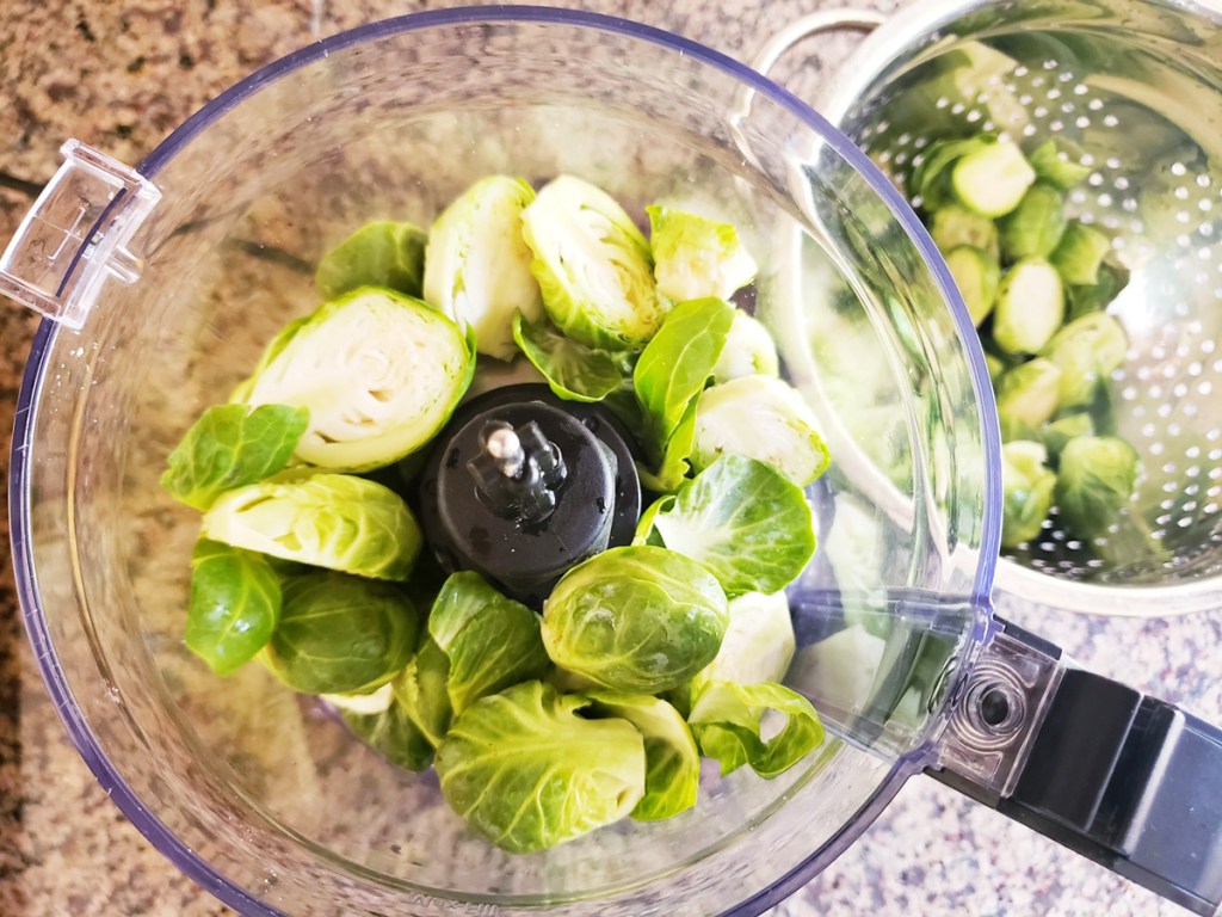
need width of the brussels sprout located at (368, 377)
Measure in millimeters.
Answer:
33mm
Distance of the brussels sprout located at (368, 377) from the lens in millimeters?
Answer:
280mm
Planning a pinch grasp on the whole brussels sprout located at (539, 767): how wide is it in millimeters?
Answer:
31mm
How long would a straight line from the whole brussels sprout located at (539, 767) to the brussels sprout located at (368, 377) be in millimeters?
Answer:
81mm
